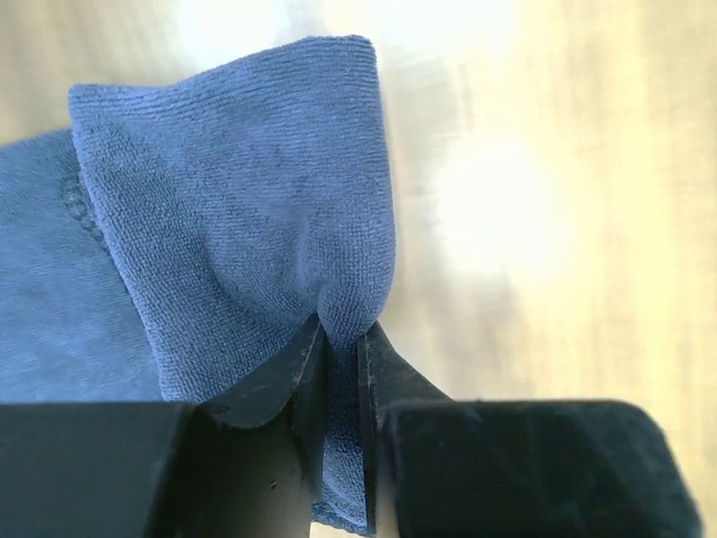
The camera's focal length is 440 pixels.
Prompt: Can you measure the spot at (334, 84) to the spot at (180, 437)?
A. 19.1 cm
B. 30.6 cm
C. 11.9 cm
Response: C.

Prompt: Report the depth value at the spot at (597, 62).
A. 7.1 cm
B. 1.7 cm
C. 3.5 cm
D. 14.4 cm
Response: D.

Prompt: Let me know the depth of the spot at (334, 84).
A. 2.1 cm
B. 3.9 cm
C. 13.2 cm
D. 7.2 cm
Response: C.

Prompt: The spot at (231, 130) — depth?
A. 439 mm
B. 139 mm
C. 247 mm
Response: B.

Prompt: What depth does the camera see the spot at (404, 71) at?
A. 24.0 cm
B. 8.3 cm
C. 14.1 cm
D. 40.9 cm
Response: C.

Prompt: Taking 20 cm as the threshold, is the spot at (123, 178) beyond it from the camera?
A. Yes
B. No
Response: B.

